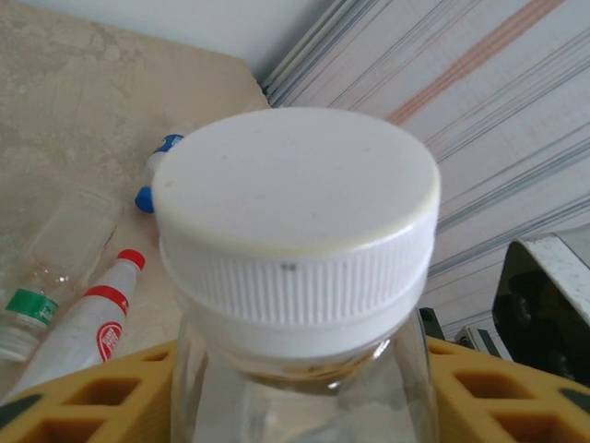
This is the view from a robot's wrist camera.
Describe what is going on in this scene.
A clear container with a white lid is held up close to the camera, between yellow gripper parts. Behind it, several plastic bottles lie on a beige surface. A striped fabric or wall covering fills the right side of the background.
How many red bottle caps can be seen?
Just one
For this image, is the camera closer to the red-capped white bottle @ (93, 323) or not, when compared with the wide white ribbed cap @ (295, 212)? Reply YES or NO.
NO
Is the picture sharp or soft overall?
Fairly soft and slightly blurry
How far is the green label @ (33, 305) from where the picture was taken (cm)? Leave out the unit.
29.9
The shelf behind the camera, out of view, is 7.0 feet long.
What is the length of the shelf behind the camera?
The shelf behind the camera is 7.0 feet long.
